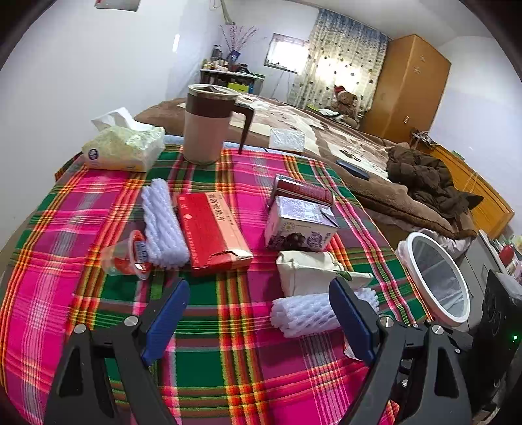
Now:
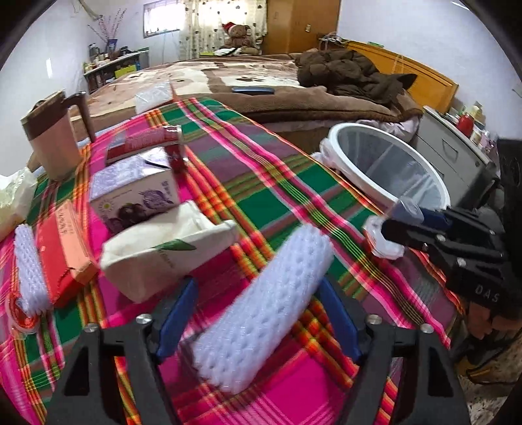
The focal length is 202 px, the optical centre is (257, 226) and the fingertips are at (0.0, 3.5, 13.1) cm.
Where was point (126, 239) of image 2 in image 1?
[297, 257]
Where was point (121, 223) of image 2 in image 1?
[284, 242]
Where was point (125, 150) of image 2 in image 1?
[294, 189]
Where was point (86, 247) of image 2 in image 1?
[244, 243]
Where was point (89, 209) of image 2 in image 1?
[239, 212]
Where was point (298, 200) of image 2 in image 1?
[384, 278]
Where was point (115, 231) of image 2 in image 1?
[275, 245]
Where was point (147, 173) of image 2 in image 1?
[325, 222]
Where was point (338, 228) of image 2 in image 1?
[400, 304]
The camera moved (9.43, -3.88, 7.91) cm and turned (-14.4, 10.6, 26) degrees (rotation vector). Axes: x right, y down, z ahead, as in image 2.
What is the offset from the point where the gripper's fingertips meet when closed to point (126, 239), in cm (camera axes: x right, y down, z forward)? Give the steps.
Match in image 1: (297, 257)
Lens distortion: too large to triangulate
Depth ≈ 11.8 cm
Right of the camera ≈ -9.1 cm
Down from the camera ≈ 0.9 cm
From the fingertips = (right, down, depth) - fingertips = (-9.1, 0.9, 11.8) - (0.0, 3.5, 13.1) = (-9.1, -2.6, -1.3) cm
Between the fingers? no
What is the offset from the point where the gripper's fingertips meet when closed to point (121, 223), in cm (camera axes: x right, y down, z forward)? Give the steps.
Match in image 1: (284, 242)
Lens distortion: too large to triangulate
Depth ≈ 13.9 cm
Right of the camera ≈ -11.3 cm
Down from the camera ≈ -0.3 cm
From the fingertips = (right, down, depth) - fingertips = (-11.3, -0.3, 13.9) - (0.0, 3.5, 13.1) = (-11.3, -3.8, 0.8) cm
Between the fingers? no
